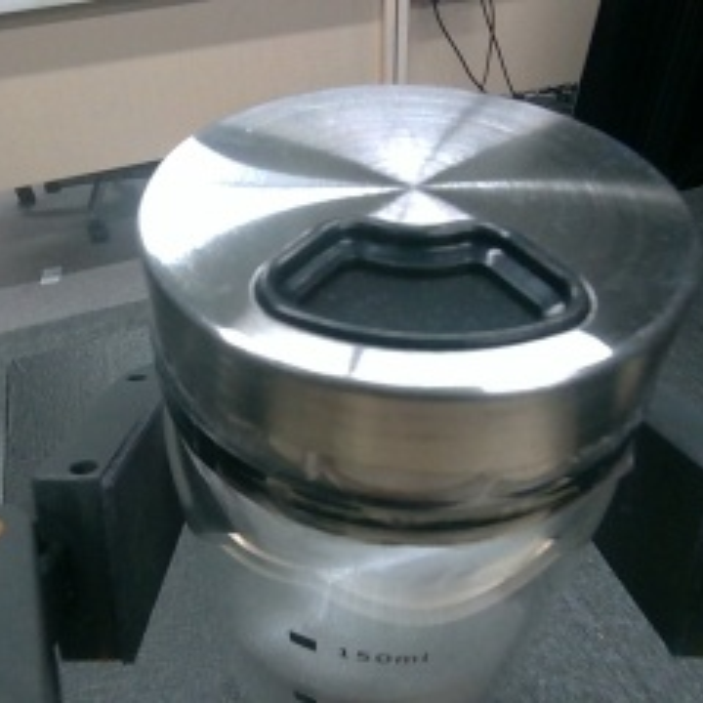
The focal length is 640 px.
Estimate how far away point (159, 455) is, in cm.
8.4
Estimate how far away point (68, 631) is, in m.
0.073
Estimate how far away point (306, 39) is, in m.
1.410
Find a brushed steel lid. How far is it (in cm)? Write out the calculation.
Pixel: (420, 253)
Endpoints: (151, 281), (677, 316)
Size in pixels = sqrt((677 - 151)^2 + (316 - 281)^2) = 527 px
Actual size: about 4.8 cm
Depth = focal length * actual size / size in pixels = 640 * 4.8 / 527 = 5.8 cm
